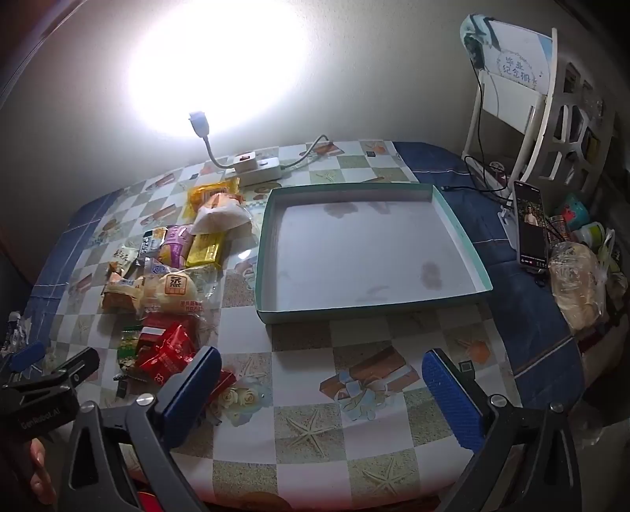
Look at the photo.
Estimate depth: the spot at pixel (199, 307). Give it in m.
0.262 m
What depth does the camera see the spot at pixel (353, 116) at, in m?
0.499 m
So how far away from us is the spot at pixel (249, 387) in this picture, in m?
0.226 m
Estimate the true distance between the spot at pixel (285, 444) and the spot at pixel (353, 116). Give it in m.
0.647 m
